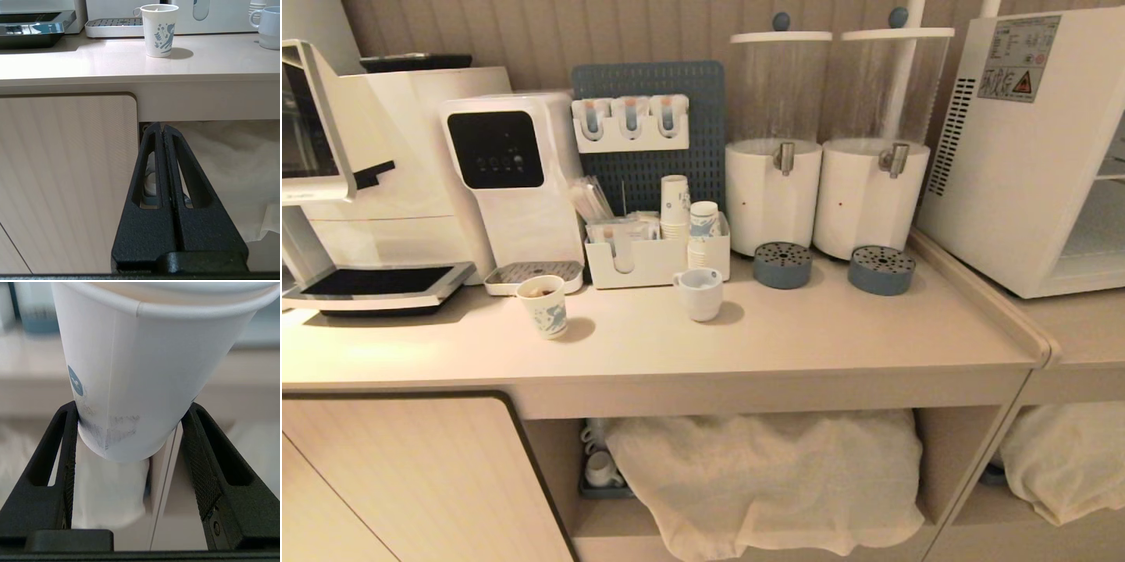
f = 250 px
camera depth of pixel column 32, row 366 = 20 inches
pixel column 278, row 426 camera range = 30 inches
pixel column 167, row 538 distance from lens = 36 inches
range to pixel column 166, row 465 = 27 inches
pixel column 150, row 474 z-depth = 33 inches
